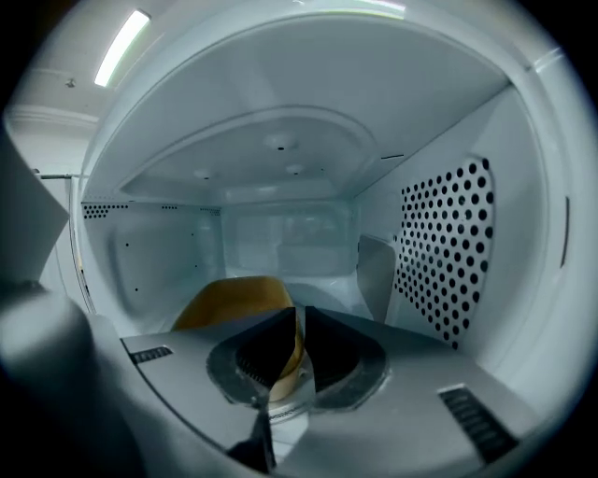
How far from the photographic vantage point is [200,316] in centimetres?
14.4

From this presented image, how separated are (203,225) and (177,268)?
10.1 cm

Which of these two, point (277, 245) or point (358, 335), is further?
point (277, 245)

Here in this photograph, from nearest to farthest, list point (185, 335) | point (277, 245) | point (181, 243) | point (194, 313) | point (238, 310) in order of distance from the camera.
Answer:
point (185, 335)
point (194, 313)
point (238, 310)
point (181, 243)
point (277, 245)

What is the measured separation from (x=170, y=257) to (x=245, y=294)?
0.476 feet

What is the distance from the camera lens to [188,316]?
0.435ft

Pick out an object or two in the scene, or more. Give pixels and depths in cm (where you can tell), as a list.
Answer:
- perforated wall [444, 251]
- yellow food container [233, 297]: 19.1 cm

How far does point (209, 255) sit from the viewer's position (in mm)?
281

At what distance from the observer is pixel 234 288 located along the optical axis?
19.5cm

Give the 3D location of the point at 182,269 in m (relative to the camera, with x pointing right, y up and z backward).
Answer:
(-0.215, -0.057, -0.211)

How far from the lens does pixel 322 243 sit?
287mm

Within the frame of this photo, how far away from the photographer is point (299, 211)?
0.28m

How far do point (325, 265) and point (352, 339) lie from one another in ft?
0.78

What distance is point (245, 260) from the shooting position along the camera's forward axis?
314 mm

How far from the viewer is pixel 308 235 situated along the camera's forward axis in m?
0.29

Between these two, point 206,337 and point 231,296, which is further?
point 231,296

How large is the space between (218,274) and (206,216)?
136 mm

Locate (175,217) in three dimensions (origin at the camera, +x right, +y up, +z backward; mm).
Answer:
(-216, 37, -196)
